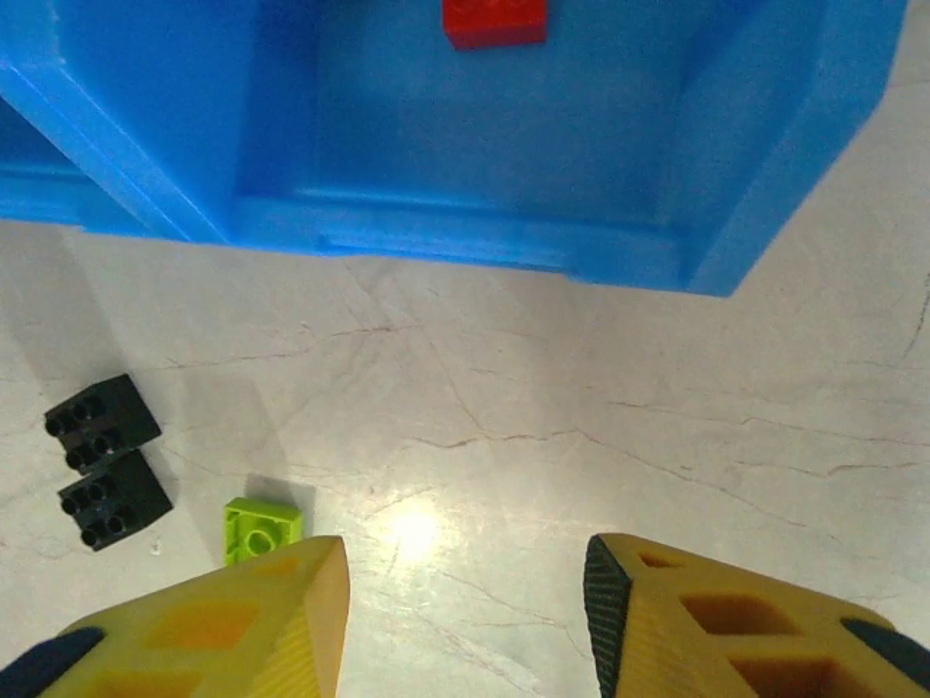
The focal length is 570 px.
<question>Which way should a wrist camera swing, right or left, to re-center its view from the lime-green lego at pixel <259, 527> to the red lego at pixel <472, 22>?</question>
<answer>Right.</answer>
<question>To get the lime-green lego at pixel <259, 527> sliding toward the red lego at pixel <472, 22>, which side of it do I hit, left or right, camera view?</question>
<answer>Left.</answer>
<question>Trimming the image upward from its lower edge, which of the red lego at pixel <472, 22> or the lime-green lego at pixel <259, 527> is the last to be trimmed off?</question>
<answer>The red lego.</answer>
